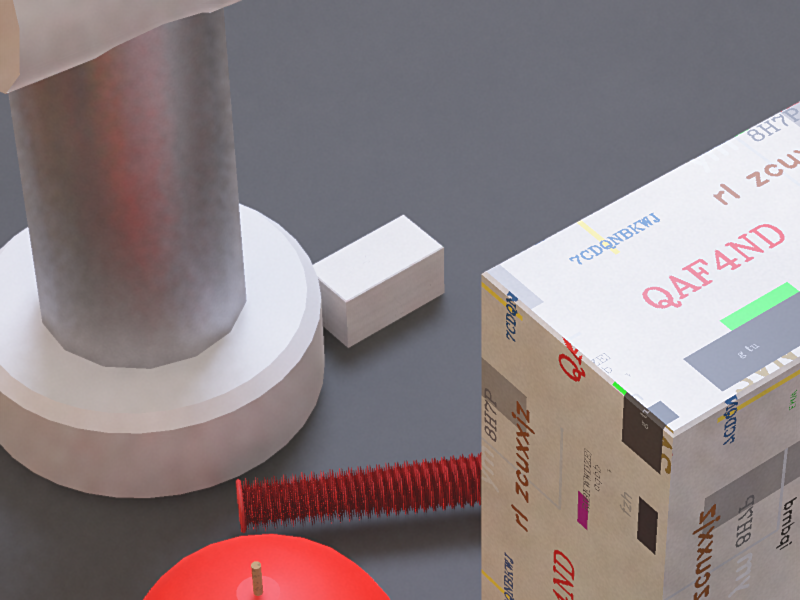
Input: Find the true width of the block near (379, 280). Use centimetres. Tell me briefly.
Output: Maybe 2.7 centimetres.
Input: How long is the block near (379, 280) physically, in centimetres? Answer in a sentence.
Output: It comes to about 4.1 centimetres.
